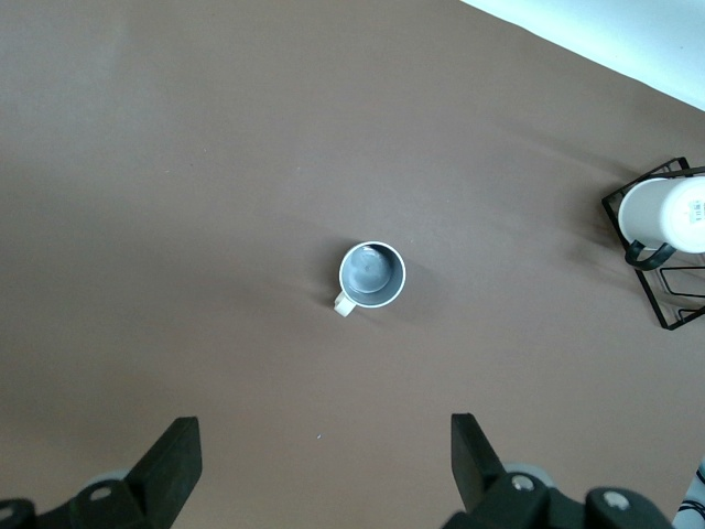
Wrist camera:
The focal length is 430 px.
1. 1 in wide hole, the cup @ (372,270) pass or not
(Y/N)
N
